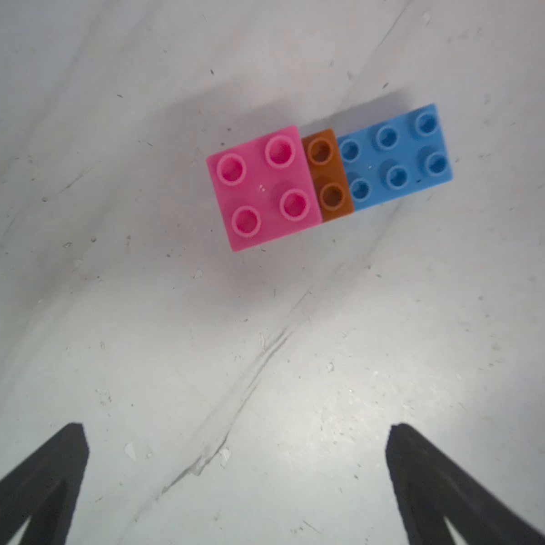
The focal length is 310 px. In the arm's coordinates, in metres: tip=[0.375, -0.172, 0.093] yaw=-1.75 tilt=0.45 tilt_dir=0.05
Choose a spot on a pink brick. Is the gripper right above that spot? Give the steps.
Pink brick: at (264, 188)
Spot straight below the gripper: (256, 363)
Offset right in the image ≈ 0.007 m
Offset up in the image ≈ 0.075 m
Image right, in the arm's axes = (cos(yaw), sin(yaw)) = (cos(-1.75), sin(-1.75)) = (-0.178, -0.984)
Image up, in the arm's axes = (-sin(yaw), cos(yaw)) = (0.984, -0.178)
Move = offset right · image right + offset up · image up = 0.007 · (-0.178, -0.984) + 0.075 · (0.984, -0.178) = (0.073, -0.020) m
New position = tip + move = (0.375, -0.172) + (0.073, -0.020) = (0.448, -0.192) m
Length of the move = √(0.073² + (-0.020)²) = 0.076 m
Lined up (within 0.02 m)? 0.076 ≥ 0.02, so no
